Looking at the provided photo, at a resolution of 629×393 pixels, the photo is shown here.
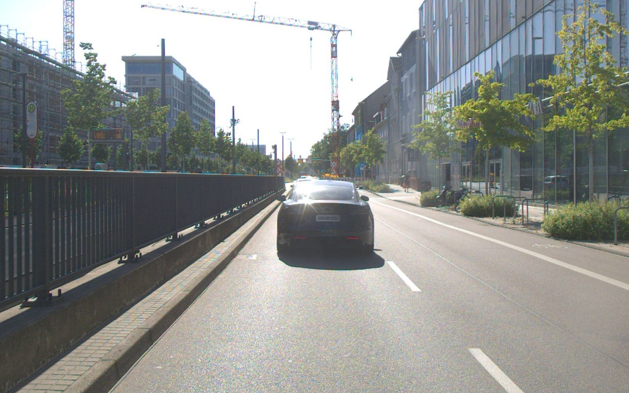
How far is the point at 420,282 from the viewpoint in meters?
9.51

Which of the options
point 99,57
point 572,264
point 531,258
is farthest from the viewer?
point 99,57

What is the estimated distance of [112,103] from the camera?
1086 inches

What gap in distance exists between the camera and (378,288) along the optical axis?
891 centimetres

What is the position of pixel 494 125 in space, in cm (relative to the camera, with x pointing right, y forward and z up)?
(736, 2583, 275)

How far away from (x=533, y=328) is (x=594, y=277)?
404cm

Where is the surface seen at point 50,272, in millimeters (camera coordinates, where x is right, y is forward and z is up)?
(-2075, 5045, -569)

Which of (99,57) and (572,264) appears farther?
(99,57)

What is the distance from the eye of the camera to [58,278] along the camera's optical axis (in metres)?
5.15

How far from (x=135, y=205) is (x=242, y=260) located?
184 inches

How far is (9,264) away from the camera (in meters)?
4.41

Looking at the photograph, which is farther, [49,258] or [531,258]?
[531,258]

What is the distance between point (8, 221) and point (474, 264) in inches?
345

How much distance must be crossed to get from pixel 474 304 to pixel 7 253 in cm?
544

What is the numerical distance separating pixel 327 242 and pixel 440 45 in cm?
4515

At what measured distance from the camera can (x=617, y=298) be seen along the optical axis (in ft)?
27.6

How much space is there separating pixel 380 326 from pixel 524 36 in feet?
97.1

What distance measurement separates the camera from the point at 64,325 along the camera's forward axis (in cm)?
486

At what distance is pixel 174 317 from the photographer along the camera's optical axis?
256 inches

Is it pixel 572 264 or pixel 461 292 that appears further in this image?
pixel 572 264

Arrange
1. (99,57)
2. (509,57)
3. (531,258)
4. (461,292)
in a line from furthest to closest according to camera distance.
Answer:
(509,57) → (99,57) → (531,258) → (461,292)

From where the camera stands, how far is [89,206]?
5904mm

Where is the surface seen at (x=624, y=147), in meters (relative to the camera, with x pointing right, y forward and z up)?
(13.32, 27.03, 2.01)
